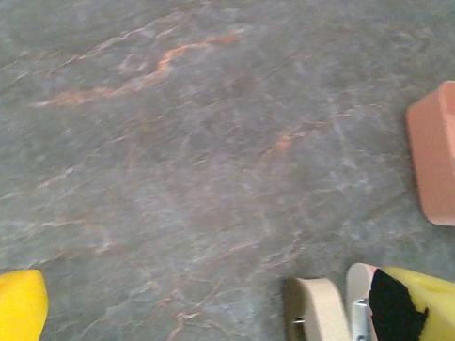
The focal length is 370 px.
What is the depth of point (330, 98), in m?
0.33
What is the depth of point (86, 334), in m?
0.21
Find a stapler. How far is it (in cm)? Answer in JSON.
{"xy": [320, 329], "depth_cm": 22.6}
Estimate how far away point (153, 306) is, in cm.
23.1
